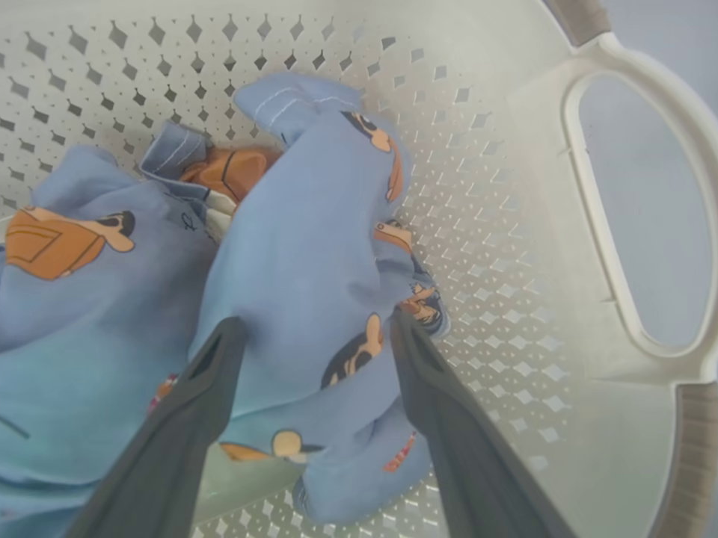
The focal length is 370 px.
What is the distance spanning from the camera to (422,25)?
118 mm

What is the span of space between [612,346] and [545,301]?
1.09 inches

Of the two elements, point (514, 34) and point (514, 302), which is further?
point (514, 302)

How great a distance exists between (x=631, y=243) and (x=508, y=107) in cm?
21.7

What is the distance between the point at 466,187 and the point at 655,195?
22.5 centimetres

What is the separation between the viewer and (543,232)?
0.145 meters

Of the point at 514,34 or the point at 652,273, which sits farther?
the point at 652,273

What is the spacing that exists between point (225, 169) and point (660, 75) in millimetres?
158

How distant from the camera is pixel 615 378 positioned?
0.135 meters

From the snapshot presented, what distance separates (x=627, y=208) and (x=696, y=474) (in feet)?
0.742

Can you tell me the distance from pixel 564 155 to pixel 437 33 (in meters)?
0.058

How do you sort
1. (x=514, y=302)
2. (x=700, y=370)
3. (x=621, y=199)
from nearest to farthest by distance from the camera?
(x=700, y=370)
(x=514, y=302)
(x=621, y=199)

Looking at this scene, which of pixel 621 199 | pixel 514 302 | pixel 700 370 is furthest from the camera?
pixel 621 199

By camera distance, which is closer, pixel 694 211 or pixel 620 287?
pixel 620 287

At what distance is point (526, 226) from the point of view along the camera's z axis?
0.492 feet

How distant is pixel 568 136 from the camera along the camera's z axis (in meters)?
0.124

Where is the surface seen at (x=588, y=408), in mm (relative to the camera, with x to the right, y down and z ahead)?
(86, 53, 147)

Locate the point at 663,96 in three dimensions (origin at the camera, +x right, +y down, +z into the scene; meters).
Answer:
(0.082, -0.047, 0.102)

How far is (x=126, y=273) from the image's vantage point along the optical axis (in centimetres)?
11.2

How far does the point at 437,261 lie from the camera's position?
20.3 cm

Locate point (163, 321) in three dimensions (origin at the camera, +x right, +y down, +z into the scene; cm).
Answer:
(-6.4, 1.7, 11.7)

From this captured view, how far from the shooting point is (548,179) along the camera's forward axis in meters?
0.136

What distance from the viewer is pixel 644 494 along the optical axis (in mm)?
126
